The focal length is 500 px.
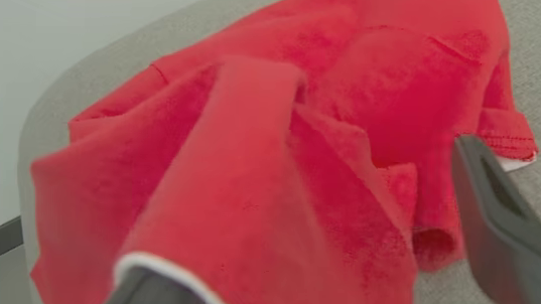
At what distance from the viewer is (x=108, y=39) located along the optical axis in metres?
0.71

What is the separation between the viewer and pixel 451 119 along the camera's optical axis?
0.610 feet

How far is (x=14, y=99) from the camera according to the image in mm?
704

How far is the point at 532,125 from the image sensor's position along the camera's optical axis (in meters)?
0.24

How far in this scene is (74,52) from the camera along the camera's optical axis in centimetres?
69.8

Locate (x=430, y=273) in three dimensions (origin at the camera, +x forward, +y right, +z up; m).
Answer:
(0.199, 0.067, -0.050)

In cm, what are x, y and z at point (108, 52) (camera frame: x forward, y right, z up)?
(43.6, -13.2, 8.2)

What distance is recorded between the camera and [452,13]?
0.21 meters

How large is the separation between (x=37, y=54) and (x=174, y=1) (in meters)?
0.19

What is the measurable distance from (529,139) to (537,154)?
0.01 m

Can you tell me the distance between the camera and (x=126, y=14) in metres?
0.70

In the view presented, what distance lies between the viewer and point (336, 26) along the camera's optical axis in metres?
0.22

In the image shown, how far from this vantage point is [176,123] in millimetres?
146

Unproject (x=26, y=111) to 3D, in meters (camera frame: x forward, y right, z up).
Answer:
(0.720, -0.326, 0.055)
